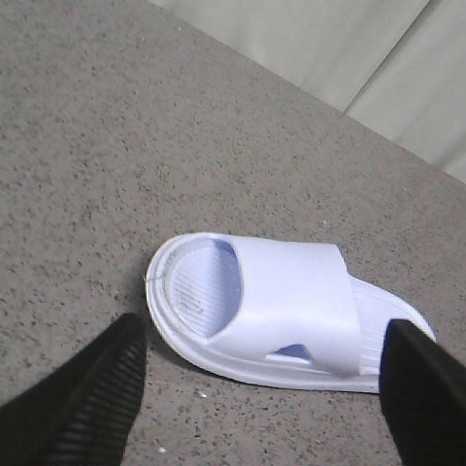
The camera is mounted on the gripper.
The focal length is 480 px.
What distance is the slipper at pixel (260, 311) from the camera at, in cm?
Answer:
27 cm
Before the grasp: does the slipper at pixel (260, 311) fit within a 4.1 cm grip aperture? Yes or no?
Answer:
no
